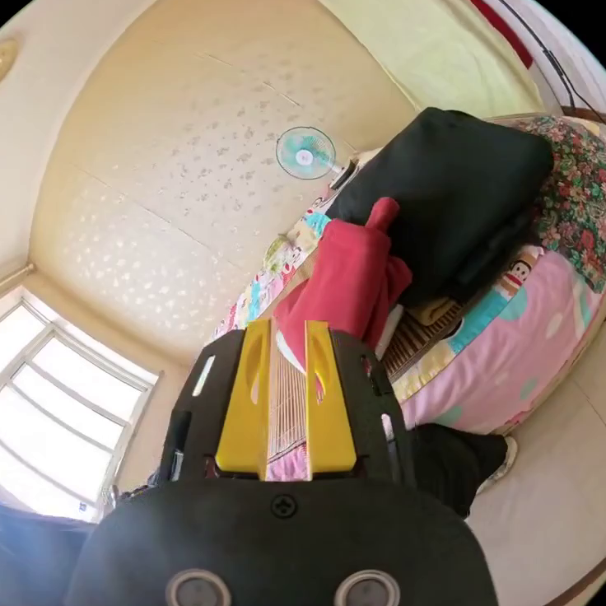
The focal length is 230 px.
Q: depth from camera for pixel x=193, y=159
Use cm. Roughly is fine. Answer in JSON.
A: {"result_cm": 170}
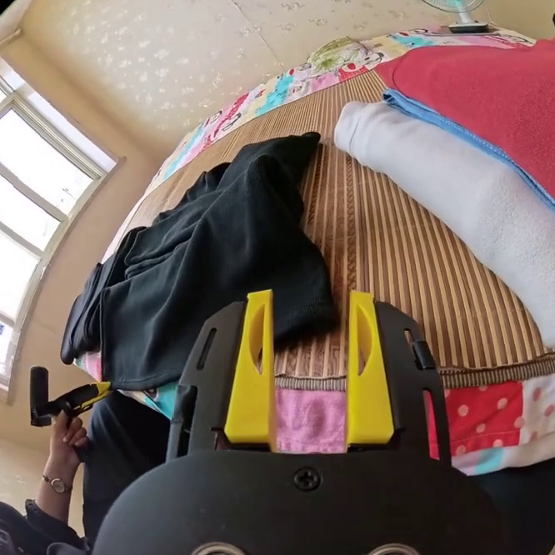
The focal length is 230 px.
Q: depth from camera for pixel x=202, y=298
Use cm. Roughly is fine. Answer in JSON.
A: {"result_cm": 34}
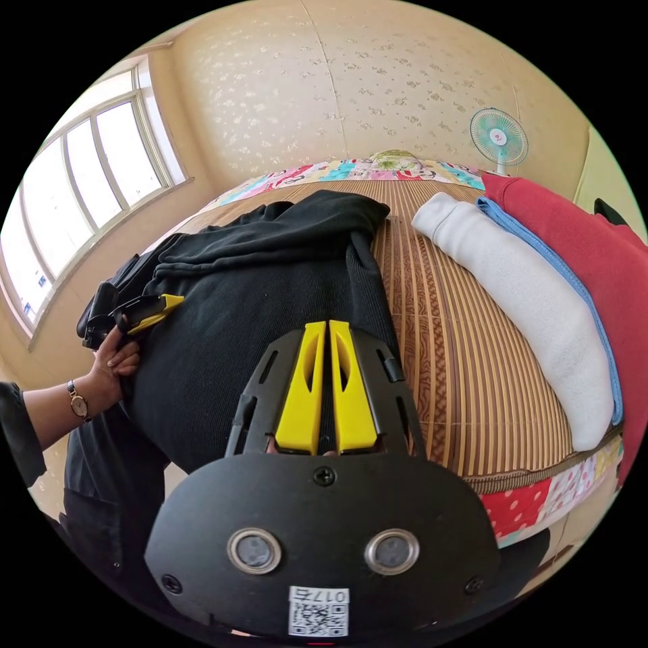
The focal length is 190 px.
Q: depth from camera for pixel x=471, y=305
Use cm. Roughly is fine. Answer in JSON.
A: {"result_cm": 19}
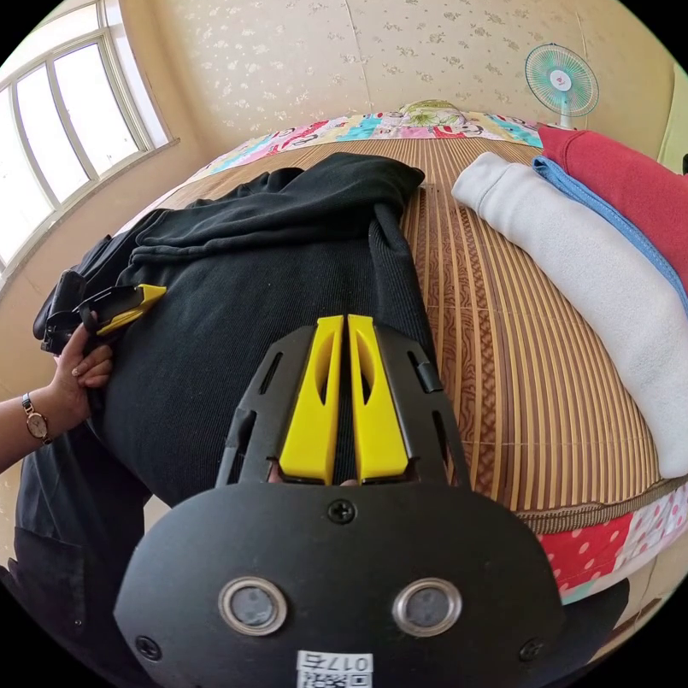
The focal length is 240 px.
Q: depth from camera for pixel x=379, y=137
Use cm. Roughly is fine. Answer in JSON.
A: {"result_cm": 72}
